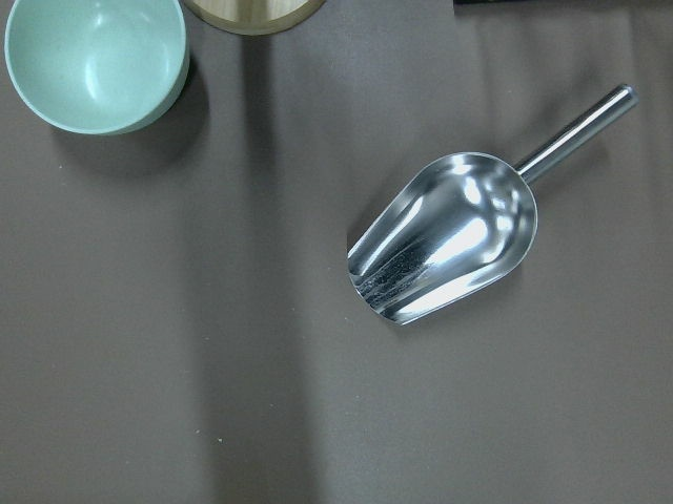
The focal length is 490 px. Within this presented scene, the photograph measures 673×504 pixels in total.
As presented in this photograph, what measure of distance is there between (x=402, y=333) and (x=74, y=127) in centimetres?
29.4

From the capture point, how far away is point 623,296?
1.249ft

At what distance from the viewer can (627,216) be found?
381 millimetres

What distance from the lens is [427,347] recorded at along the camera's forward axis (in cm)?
38.8

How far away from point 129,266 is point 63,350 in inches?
3.53

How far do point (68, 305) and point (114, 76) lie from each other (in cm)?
19.2

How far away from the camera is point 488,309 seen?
38.6cm

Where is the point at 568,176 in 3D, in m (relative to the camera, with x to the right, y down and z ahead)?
(0.182, -0.058, 0.384)

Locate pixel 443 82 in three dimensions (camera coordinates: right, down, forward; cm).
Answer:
(8.5, -13.5, 39.0)

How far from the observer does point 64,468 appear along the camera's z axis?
40.2 centimetres

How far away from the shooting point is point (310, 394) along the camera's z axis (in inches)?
15.44

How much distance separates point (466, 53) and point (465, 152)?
0.10 metres

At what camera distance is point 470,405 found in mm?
386

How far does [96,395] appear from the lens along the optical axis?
1.316ft

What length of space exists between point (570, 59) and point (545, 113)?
0.157 feet

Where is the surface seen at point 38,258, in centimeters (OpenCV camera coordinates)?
(-25.0, 0.7, 40.5)

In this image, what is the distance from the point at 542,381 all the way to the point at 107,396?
35.1cm

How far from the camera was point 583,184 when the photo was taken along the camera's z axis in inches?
15.10
